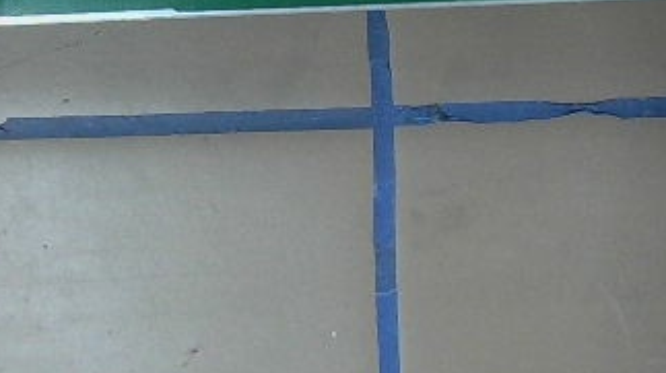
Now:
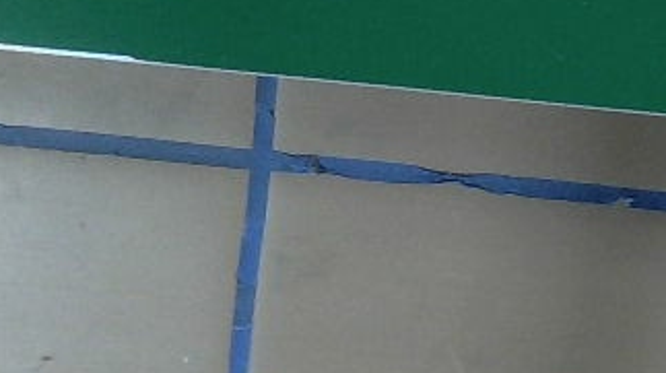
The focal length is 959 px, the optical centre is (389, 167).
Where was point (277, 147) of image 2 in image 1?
[397, 101]
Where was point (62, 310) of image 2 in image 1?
[204, 298]
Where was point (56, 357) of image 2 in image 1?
[203, 348]
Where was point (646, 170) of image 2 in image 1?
out of view
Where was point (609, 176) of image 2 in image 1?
out of view
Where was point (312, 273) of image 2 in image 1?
[450, 226]
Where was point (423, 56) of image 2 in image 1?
out of view
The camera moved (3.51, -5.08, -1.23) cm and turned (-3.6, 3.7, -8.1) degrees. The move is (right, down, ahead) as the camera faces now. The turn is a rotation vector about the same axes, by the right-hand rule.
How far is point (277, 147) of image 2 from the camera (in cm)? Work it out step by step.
In image 1: (397, 101)
Lens distortion: small
Without the rotation = (397, 101) rotated by (3.6, -3.7, 8.1) degrees = (349, 38)
Parallax in y = 38 - 147 = -109 px
Pixels from centre = 38 - 167 = -129 px
Depth = (focal length · move down - pixels from centre · move ahead) / parallax = (959 · (-5.08) - (-129) · (-1.23)) / (-109) = (-4871.72 - 158.67) / (-109) = -5030.39 / (-109) = 46.2 cm
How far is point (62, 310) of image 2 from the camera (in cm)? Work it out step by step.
In image 1: (204, 298)
Lens distortion: small
Without the rotation = (204, 298) rotated by (3.6, -3.7, 8.1) degrees = (128, 207)
Parallax in y = 207 - 310 = -103 px
Pixels from centre = 207 - 167 = 40 px
Depth = (focal length · move down - pixels from centre · move ahead) / parallax = (959 · (-5.08) - 40 · (-1.23)) / (-103) = (-4871.72 - (-49.2)) / (-103) = -4822.52 / (-103) = 46.8 cm
